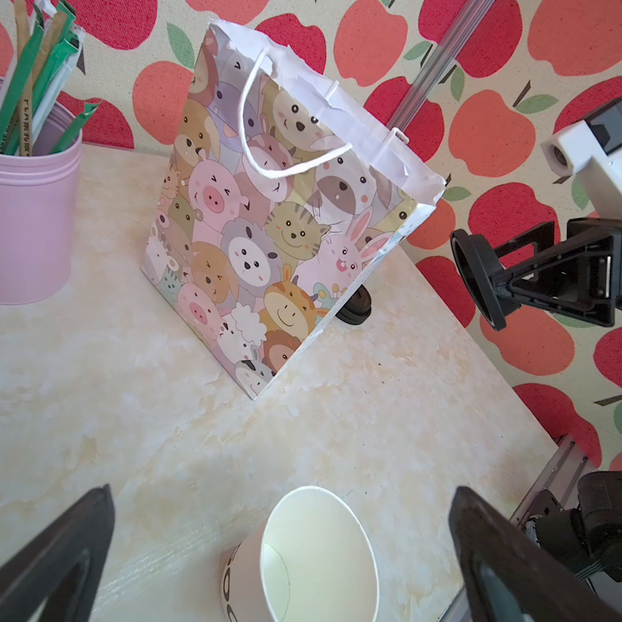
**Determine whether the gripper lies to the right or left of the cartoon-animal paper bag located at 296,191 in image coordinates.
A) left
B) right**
A)

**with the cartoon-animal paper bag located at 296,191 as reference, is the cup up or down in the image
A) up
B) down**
B)

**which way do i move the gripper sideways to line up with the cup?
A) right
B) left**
A)

